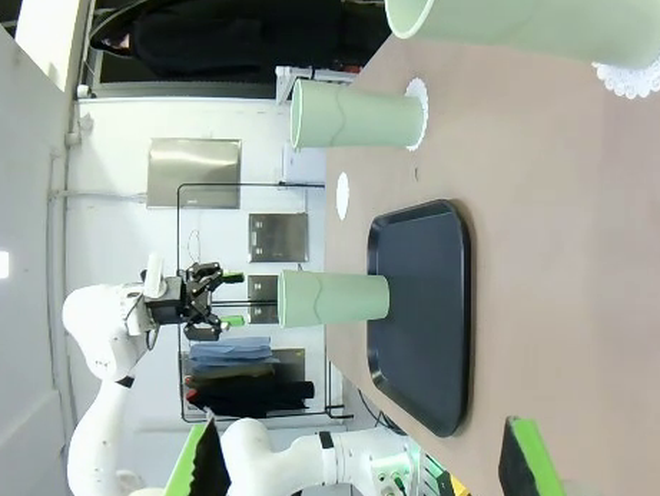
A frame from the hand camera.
- spatial distance pixel column 6, row 189 to pixel column 583, row 76 (feet): 11.8
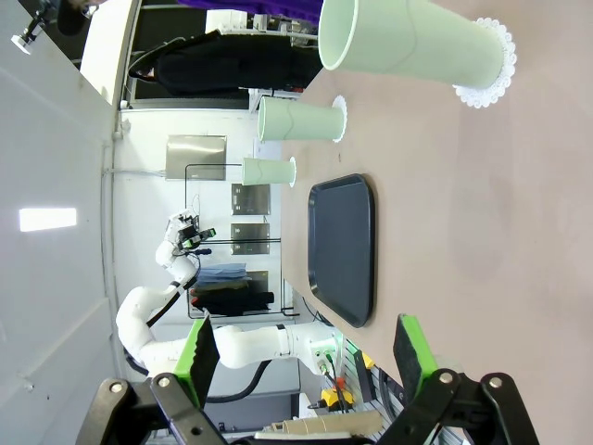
- spatial distance pixel column 351, row 376 to pixel column 311, row 264 (feet): 1.3
